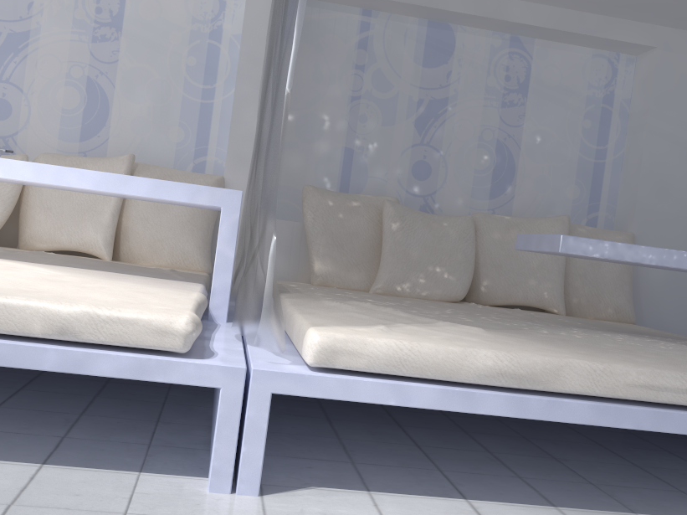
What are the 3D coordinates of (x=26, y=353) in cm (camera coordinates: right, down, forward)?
(-71, 22, 164)

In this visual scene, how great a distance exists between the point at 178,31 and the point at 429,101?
4.53ft

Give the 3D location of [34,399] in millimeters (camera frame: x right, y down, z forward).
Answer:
(-984, 451, 2340)

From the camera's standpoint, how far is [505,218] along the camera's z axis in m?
3.91

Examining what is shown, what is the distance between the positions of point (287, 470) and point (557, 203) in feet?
8.98

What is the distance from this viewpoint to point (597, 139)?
13.8 ft

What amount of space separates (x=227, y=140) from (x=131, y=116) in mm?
500

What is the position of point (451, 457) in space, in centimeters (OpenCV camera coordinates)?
(33, 62, 231)

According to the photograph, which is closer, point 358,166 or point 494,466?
point 494,466

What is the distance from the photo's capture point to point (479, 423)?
287 centimetres

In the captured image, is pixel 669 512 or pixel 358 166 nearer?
pixel 669 512

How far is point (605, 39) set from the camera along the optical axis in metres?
4.01

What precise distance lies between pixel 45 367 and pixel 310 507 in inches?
26.8

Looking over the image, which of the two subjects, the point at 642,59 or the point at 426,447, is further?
the point at 642,59

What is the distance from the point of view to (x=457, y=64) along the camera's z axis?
4.07 m

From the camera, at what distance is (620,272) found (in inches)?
153

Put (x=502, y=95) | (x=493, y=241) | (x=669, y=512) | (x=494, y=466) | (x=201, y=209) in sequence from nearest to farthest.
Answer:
(x=669, y=512), (x=494, y=466), (x=201, y=209), (x=493, y=241), (x=502, y=95)

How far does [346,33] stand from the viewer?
3.96 meters

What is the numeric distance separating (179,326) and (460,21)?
288 centimetres

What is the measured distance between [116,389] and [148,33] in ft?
6.63

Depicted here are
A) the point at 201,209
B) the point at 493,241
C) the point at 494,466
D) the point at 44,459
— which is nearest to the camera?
the point at 44,459

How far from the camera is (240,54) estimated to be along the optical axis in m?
3.68

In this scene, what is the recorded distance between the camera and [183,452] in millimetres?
1994
